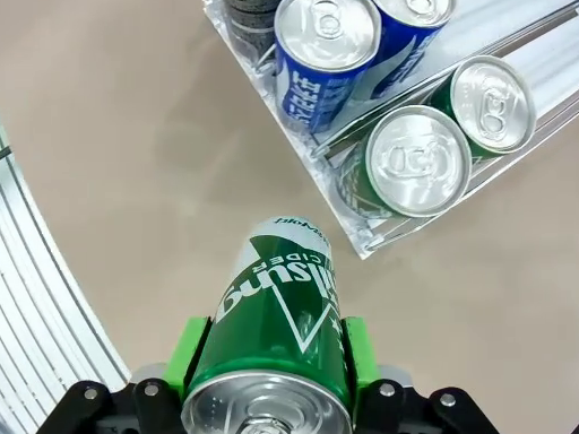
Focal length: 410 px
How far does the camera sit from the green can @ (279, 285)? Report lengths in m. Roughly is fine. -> 0.13
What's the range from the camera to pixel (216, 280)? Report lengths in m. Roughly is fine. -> 0.32
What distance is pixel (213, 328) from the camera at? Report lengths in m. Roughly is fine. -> 0.12
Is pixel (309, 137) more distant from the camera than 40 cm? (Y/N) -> N
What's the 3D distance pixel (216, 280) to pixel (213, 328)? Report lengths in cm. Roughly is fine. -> 20
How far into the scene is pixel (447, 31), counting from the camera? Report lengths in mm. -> 322
